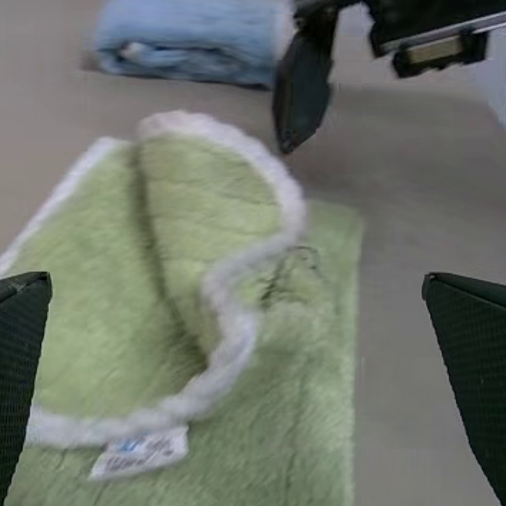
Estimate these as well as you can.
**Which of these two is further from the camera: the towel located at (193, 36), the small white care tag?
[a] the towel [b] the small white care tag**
a

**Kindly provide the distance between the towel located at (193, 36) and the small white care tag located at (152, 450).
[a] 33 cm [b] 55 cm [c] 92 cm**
a

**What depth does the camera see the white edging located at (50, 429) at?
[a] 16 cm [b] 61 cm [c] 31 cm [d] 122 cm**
a

